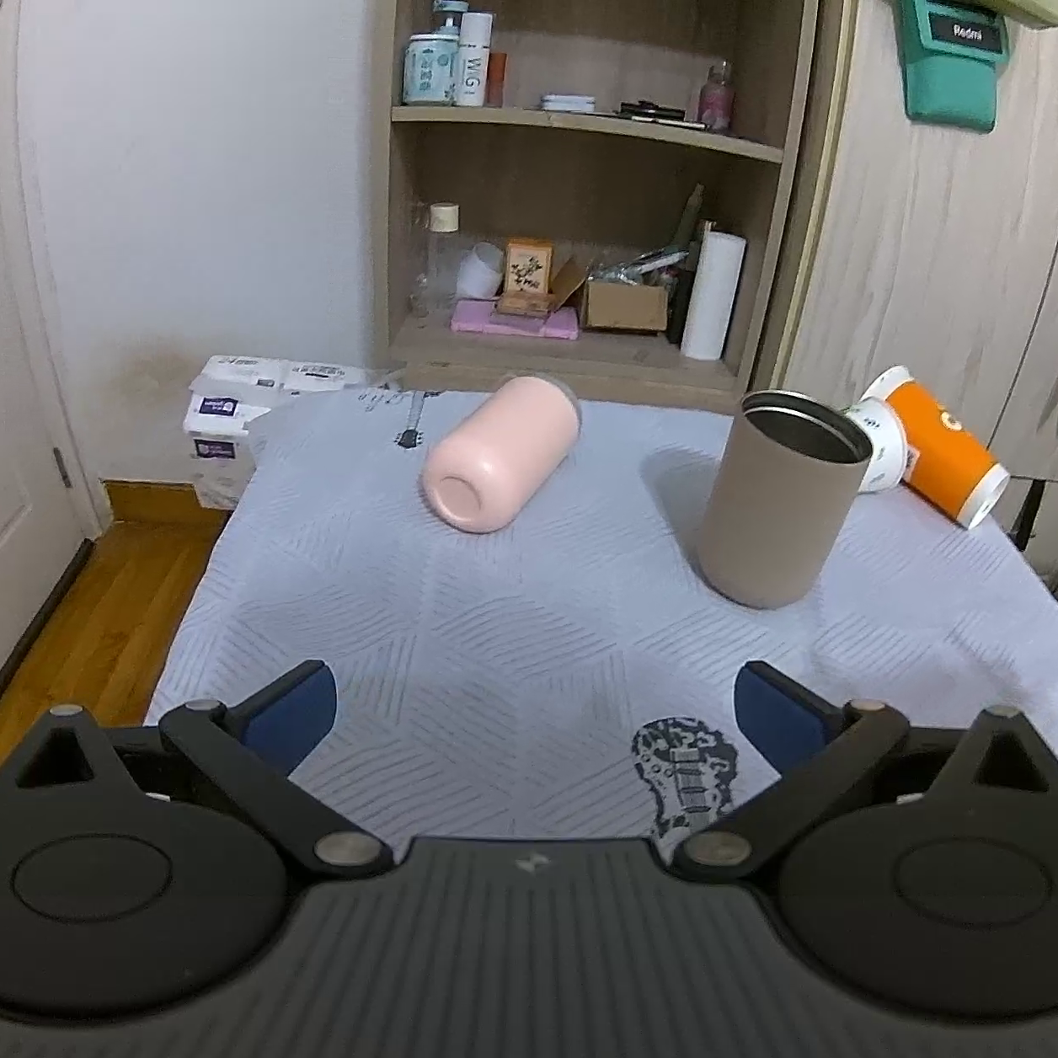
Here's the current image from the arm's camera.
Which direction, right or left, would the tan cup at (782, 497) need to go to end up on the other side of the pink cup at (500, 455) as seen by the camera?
left
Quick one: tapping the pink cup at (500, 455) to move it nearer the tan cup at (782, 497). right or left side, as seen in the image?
left
